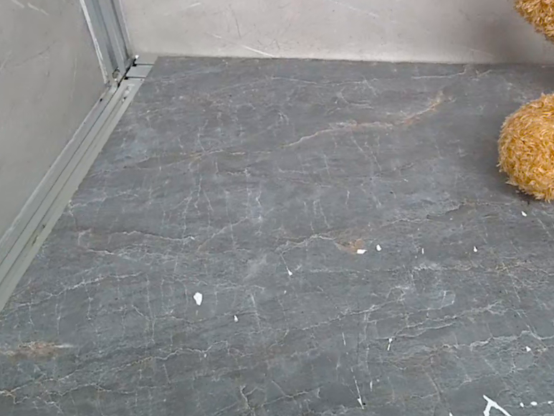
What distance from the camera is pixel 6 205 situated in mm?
477

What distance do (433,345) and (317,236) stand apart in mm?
116

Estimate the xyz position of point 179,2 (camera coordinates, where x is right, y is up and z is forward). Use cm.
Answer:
(-12.1, 23.9, 59.0)

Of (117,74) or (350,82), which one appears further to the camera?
(117,74)

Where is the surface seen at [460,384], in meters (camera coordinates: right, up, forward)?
(0.112, -0.101, 0.298)

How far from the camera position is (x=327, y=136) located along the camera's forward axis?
47.0 centimetres

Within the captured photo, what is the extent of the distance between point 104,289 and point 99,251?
0.130ft

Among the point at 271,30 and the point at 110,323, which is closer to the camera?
the point at 110,323

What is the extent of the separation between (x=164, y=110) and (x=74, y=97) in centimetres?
13.6

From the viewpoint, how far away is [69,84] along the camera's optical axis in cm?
56.0

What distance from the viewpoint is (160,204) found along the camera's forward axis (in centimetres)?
42.3

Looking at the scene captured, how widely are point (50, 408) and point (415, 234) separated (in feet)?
0.924

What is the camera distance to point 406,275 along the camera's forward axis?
35.5 centimetres

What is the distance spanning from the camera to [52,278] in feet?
1.234

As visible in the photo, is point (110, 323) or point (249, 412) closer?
point (249, 412)

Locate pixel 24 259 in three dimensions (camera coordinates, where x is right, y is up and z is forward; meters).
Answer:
(-0.209, -0.039, 0.392)

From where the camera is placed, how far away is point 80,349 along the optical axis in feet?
1.090

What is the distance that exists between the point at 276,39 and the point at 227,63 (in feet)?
0.226

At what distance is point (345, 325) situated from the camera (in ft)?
1.085

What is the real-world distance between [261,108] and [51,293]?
0.267 m

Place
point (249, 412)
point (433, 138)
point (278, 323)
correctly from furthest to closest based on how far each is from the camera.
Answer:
point (433, 138), point (278, 323), point (249, 412)

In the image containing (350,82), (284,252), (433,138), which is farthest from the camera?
(350,82)

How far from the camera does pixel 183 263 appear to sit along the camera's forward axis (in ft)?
1.234
